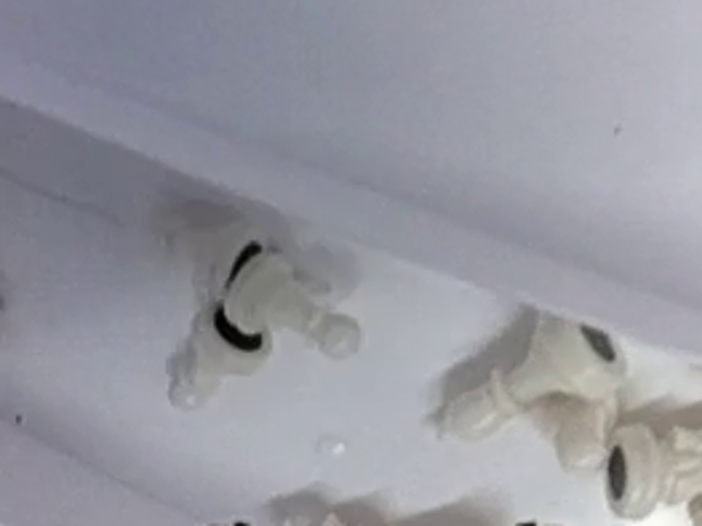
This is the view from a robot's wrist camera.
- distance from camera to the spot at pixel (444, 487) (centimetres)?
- It's roughly 18 centimetres from the lens.
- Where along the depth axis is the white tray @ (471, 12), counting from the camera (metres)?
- The depth is 0.16 metres.
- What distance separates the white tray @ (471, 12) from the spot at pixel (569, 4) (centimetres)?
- Straight line: 2 centimetres.
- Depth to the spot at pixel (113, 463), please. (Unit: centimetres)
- About 19 centimetres.
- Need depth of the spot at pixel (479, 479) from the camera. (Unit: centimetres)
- Its depth is about 18 centimetres.
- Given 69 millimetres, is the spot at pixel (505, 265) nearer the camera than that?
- No
